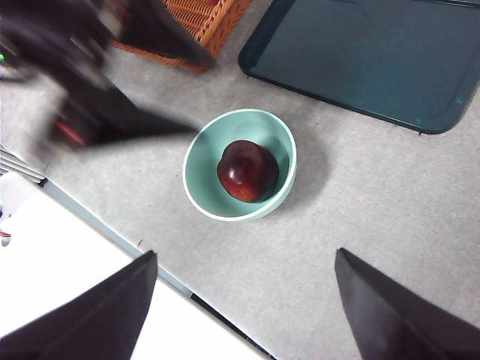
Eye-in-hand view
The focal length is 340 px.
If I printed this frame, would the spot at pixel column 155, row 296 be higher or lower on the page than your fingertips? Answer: Lower
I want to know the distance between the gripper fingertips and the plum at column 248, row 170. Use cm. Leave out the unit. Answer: 20
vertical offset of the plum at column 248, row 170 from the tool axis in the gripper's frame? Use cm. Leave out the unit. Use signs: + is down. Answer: 4
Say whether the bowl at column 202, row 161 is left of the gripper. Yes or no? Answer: Yes
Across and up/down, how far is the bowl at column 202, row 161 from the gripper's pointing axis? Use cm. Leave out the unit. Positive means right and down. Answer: [-5, 5]
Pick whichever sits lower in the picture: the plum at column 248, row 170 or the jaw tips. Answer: The jaw tips
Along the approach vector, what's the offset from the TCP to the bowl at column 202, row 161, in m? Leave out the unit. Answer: 0.26
